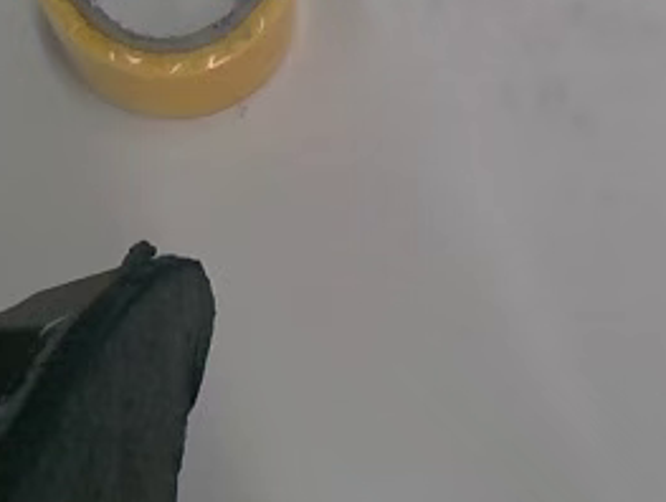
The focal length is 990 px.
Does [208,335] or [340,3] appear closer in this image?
[208,335]

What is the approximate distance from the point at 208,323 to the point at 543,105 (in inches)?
4.26

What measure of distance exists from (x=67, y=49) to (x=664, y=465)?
0.417 feet

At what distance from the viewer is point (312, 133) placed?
0.189 meters

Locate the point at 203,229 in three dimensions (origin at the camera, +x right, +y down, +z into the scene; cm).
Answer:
(-2.2, -0.4, 18.3)

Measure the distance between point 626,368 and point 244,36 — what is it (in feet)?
0.296

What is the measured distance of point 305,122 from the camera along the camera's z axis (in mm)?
190

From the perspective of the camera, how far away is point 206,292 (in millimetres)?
105

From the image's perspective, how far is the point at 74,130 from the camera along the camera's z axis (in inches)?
7.36

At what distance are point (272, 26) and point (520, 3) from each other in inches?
2.10

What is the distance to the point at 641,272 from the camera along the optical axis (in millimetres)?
183

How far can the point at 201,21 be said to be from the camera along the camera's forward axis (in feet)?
0.636

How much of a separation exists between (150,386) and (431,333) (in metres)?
0.096

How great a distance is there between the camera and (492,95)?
0.193 meters

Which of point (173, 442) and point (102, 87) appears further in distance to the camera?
point (102, 87)

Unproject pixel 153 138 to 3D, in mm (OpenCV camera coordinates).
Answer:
(-32, -21, 187)

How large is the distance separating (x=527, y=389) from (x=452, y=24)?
7.4cm

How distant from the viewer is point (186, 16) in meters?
0.194

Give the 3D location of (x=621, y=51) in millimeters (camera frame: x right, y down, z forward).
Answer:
(59, -41, 197)

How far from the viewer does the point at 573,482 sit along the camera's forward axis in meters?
0.168
